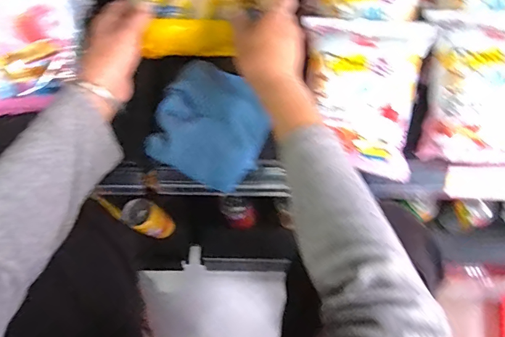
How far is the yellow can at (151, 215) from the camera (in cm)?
73.9
